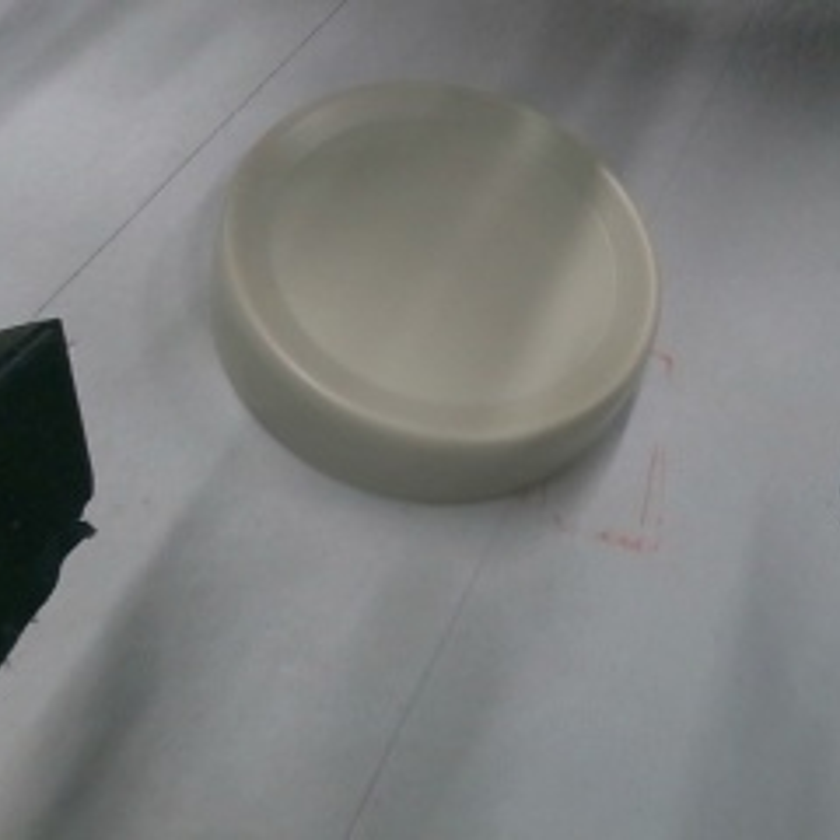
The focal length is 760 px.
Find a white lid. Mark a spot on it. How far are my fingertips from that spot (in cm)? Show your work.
Where the fingertips would meet: at (453, 387), depth: about 10.8 cm
White lid: at (439, 306), depth: about 13.5 cm
Forward = object depth - fingertip depth = 13.5 - 10.8 = 2.7 cm
Right of the fingertips: about -0.1 cm
Down from the fingertips: about -1.6 cm
Total distance = sqrt(forward^2 + right^2 + down^2) = sqrt(2.7^2 + (-0.1)^2 + (-1.6)^2) = 3.1 cm
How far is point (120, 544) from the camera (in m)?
0.12
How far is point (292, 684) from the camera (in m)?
0.12
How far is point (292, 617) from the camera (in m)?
0.12
